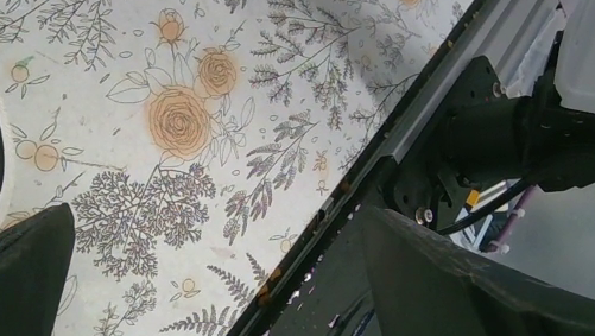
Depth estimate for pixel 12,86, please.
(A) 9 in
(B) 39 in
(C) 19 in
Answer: A
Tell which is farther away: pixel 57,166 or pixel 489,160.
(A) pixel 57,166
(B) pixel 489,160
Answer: B
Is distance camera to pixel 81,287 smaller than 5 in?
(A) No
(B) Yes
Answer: A
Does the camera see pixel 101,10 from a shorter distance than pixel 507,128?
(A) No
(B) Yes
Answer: B
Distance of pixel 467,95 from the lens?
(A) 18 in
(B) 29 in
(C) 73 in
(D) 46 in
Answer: A
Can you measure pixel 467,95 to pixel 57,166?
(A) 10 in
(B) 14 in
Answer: B
